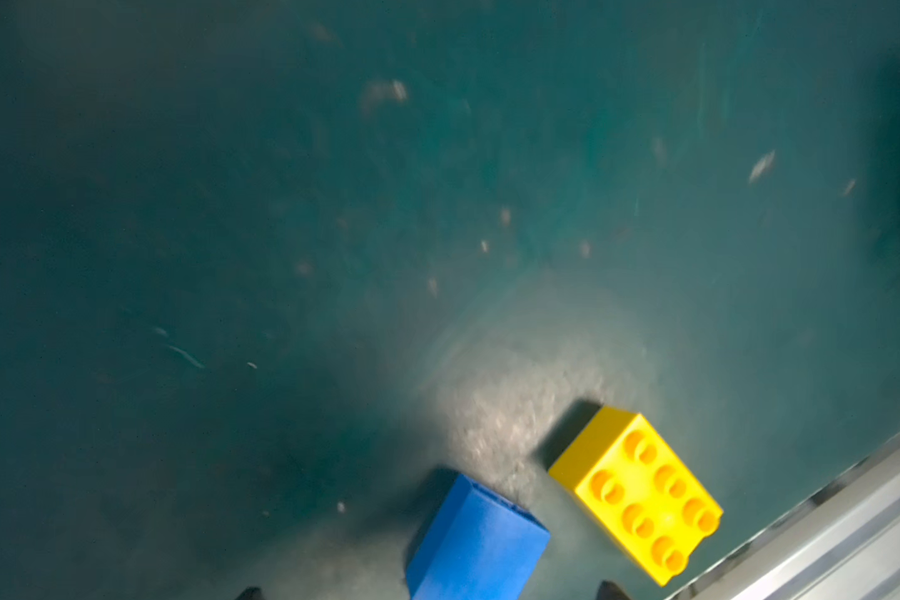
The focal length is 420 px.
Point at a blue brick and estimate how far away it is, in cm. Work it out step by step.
Pixel: (484, 544)
Edge pixels: (424, 536), (521, 590)
Size in pixels = sqrt((521 - 424)^2 + (590 - 536)^2) = 111 px
Actual size ≈ 3.3 cm
Distance = focal length * actual size / size in pixels = 420 * 3.3 / 111 = 12.5 cm
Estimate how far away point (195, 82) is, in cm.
11.7
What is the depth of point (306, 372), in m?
0.130
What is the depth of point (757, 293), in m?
0.158
